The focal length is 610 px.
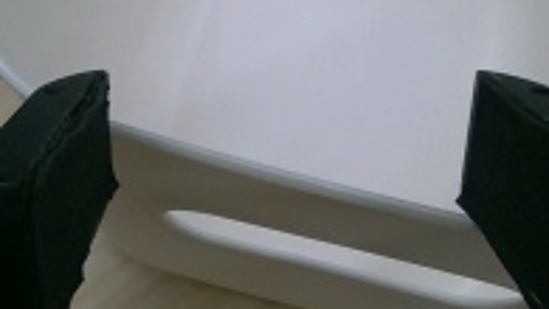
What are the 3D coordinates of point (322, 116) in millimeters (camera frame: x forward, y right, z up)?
(261, 20, 17)

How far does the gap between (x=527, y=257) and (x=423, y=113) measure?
18.5 centimetres

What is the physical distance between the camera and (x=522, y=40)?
275 millimetres

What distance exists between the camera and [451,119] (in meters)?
0.27

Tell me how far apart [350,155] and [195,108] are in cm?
6.7

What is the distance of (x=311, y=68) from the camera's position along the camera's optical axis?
26.7 centimetres

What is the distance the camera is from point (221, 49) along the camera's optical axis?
0.26 meters

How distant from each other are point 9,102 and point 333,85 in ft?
0.46

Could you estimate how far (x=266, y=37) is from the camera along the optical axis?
26.8cm

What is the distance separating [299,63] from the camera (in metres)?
0.27

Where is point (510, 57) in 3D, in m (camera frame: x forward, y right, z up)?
(0.276, 0.106, 0.044)

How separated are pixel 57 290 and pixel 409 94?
21.5 cm

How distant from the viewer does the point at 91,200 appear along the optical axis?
3.48 inches

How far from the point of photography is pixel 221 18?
268mm

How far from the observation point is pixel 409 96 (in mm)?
269

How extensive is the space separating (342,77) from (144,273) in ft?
0.38

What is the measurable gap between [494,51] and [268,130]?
11.0cm

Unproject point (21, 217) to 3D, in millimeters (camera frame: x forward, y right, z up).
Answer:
(70, -29, -7)
